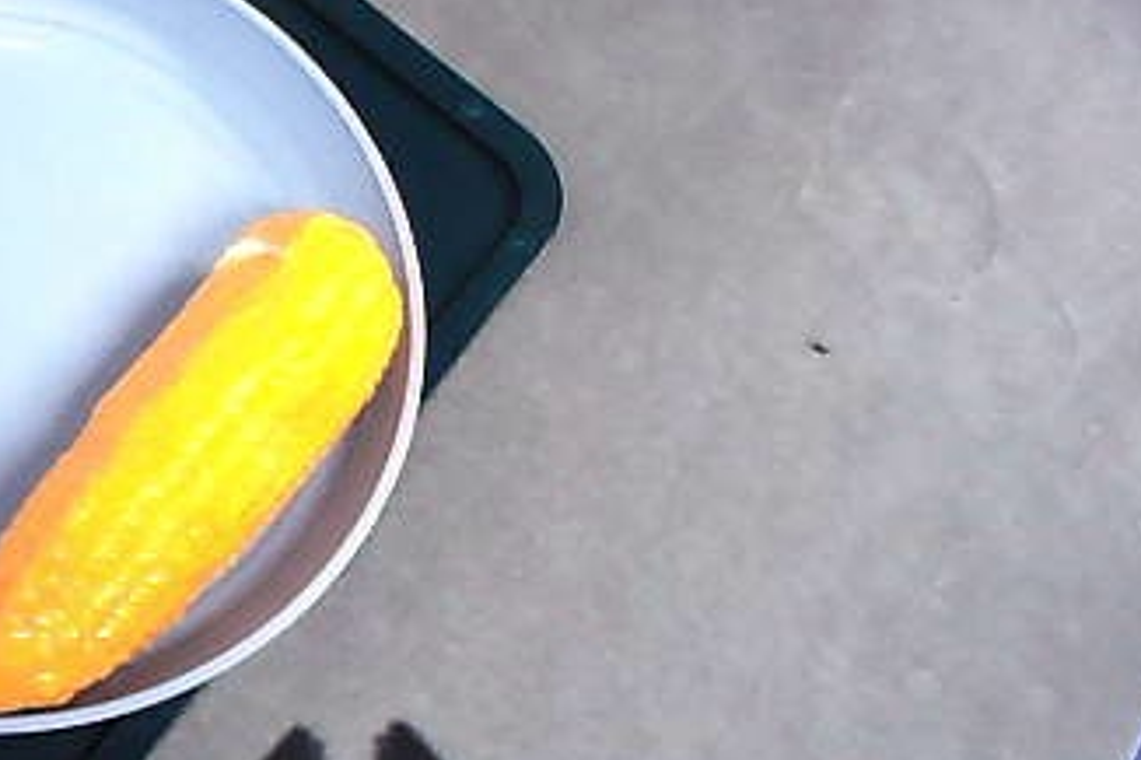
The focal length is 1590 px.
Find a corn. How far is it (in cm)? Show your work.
Location: (211, 429)
Endpoints: (99, 406), (254, 538)
Size in the image = √((254 − 99)² + (538 − 406)²) = 204 px
Physical size ≈ 4.6 cm
Distance from the camera = focal length × physical size / size in the image = 1590 × 4.6 / 204 = 35.9 cm
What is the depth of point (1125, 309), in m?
0.48
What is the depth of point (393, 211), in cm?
39.4
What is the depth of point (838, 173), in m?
0.47
